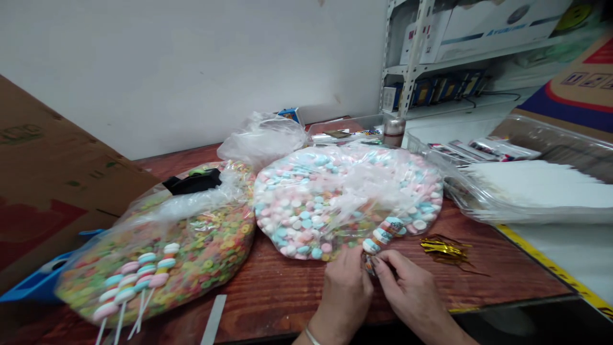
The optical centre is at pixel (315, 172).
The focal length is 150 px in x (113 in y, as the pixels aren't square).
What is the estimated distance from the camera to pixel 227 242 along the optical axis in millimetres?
347

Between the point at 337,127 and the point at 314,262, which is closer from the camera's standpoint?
the point at 314,262

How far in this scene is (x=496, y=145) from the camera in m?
0.48

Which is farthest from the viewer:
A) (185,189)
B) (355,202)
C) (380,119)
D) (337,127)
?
(337,127)

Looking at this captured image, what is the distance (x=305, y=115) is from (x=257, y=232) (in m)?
0.98

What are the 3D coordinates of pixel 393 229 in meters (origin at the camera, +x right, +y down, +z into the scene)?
(0.130, 0.127, 0.251)

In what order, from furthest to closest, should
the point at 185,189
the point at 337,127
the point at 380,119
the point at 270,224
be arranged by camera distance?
the point at 337,127 → the point at 380,119 → the point at 185,189 → the point at 270,224

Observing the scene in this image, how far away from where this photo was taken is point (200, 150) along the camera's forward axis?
110.8cm

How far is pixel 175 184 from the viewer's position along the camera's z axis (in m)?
0.45

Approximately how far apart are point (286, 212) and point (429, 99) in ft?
3.84

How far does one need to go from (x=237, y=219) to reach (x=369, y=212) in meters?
0.34

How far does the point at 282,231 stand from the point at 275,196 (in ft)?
0.40

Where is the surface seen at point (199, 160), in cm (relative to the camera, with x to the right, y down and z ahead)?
(-76.1, -9.9, 98.0)

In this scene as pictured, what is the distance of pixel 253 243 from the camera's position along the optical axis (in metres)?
0.41

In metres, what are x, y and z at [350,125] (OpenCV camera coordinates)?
(0.199, -0.355, 0.873)

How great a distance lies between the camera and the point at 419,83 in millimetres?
869

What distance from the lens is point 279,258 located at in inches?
14.33

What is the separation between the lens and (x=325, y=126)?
0.91 meters

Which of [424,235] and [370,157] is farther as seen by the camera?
[370,157]

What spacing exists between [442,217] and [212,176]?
64.0 centimetres

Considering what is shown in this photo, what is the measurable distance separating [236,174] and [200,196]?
0.12 meters

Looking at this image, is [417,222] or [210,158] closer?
[417,222]

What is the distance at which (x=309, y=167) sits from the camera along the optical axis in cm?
45.1
